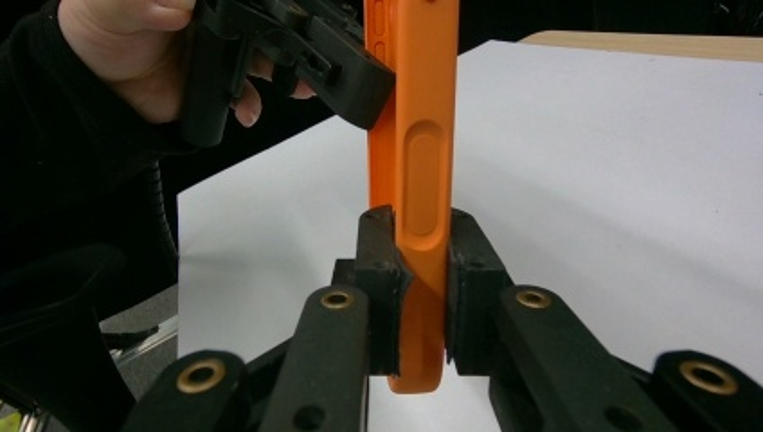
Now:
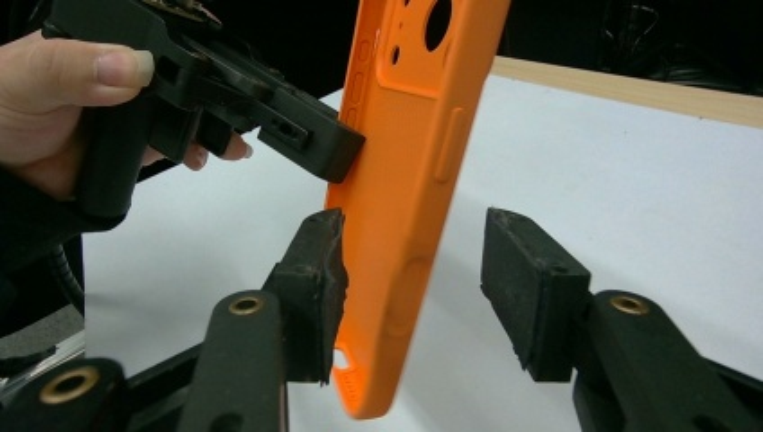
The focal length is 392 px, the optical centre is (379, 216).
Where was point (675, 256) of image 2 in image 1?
out of view
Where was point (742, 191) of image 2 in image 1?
out of view
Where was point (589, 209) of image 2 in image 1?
[714, 179]
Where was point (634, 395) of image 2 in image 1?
on the gripper
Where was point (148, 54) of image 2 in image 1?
out of view
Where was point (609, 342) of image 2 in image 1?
on the gripper
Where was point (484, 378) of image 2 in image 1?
hidden
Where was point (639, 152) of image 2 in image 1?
out of view
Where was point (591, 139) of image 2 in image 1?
[712, 104]
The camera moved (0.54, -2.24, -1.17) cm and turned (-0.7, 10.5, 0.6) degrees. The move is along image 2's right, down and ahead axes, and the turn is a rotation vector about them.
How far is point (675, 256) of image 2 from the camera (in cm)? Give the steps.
In image 1: out of view, so can't triangulate
Depth ≈ 23.0 cm
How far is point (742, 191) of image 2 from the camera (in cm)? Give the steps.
In image 1: out of view, so can't triangulate
Depth ≈ 25.7 cm
